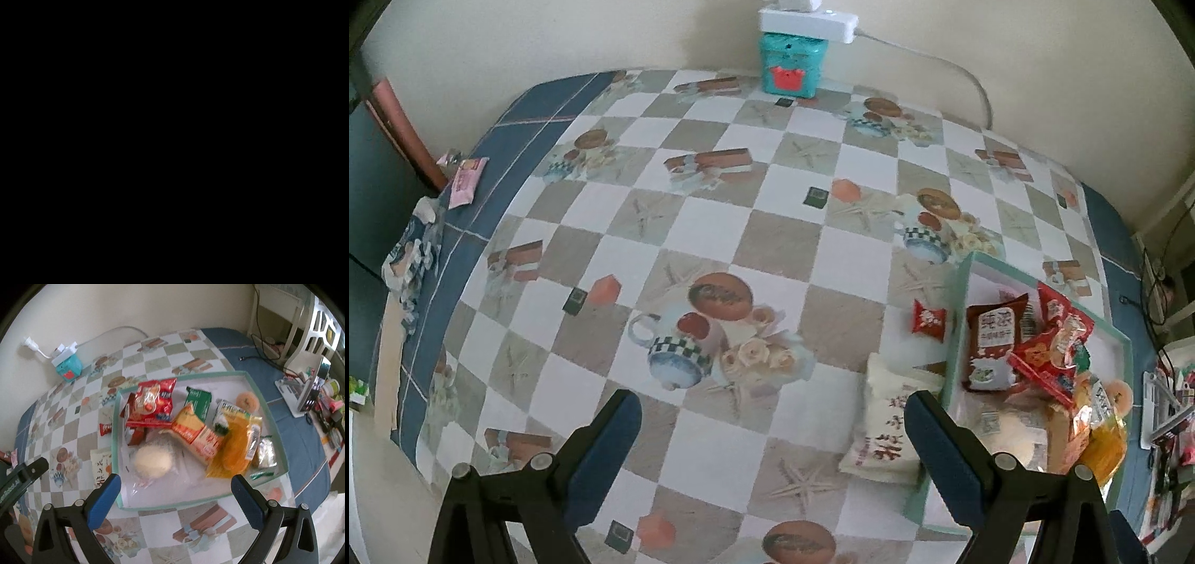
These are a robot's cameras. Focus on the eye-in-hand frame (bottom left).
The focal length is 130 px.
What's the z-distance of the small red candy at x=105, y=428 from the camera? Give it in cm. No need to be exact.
24 centimetres or so.

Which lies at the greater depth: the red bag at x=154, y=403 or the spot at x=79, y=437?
My answer is the spot at x=79, y=437.

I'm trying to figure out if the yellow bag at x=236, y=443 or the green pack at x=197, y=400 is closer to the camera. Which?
The yellow bag is the nearer one.

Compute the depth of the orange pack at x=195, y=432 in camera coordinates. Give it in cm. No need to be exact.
The orange pack at x=195, y=432 sits about 18 centimetres away.

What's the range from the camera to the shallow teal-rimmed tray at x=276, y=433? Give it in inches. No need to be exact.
The shallow teal-rimmed tray at x=276, y=433 sits about 8 inches away.

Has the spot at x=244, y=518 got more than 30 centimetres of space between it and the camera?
no

